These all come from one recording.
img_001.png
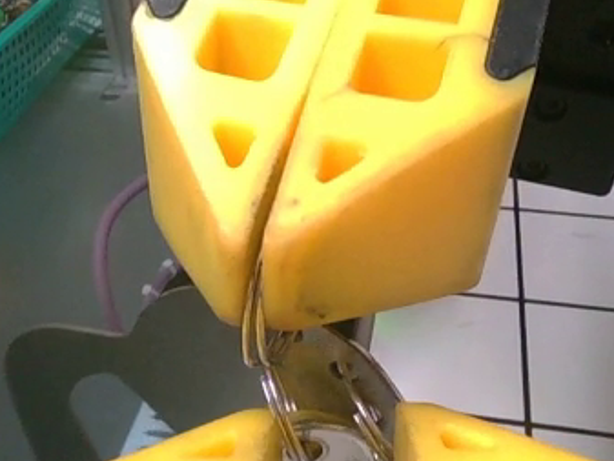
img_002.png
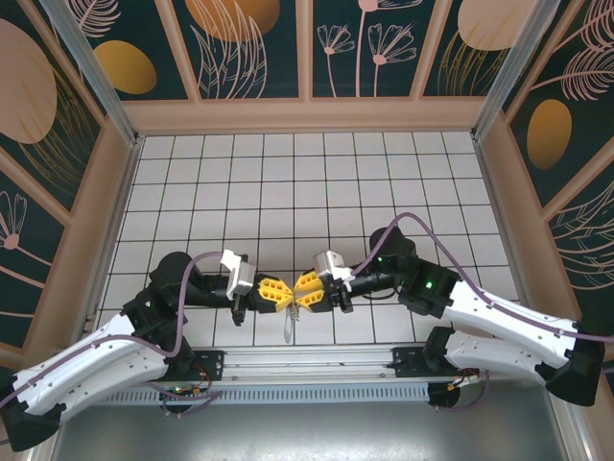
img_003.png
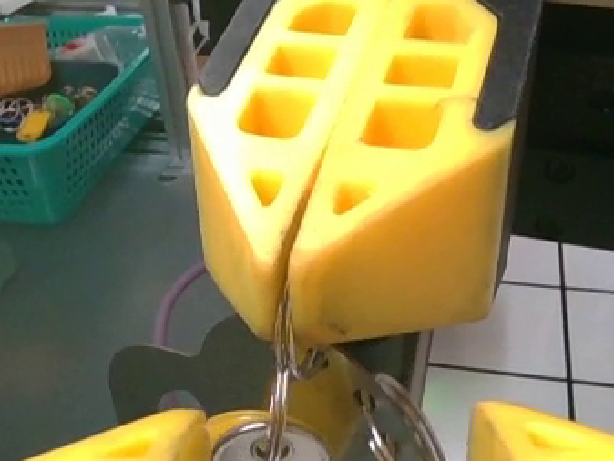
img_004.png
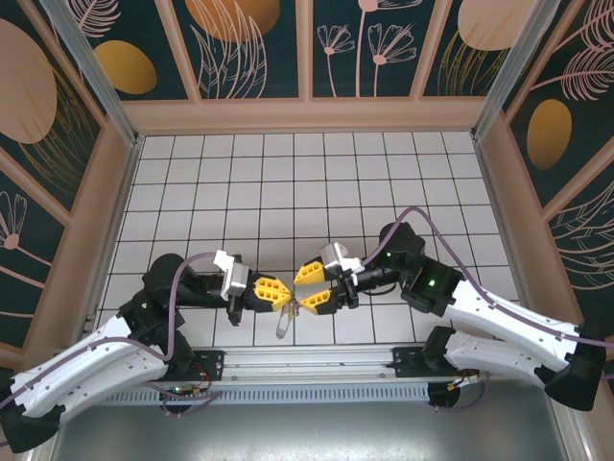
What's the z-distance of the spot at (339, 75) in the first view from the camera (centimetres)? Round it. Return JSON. {"answer_cm": 8}
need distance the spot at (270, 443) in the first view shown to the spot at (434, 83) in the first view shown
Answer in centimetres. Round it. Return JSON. {"answer_cm": 5}
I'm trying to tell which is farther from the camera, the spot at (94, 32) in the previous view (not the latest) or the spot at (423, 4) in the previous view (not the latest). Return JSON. {"answer": "spot at (94, 32) in the previous view (not the latest)"}
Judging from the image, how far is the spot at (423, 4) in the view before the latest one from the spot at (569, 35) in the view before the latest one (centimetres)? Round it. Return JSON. {"answer_cm": 5}
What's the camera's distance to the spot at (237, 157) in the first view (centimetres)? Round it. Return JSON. {"answer_cm": 8}
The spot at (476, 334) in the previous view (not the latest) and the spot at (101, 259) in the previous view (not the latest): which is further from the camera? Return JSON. {"answer": "spot at (101, 259) in the previous view (not the latest)"}
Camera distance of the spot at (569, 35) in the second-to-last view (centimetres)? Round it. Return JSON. {"answer_cm": 15}
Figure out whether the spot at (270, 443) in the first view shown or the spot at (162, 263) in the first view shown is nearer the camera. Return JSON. {"answer": "spot at (270, 443) in the first view shown"}
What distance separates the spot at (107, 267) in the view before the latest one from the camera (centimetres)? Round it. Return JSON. {"answer_cm": 65}
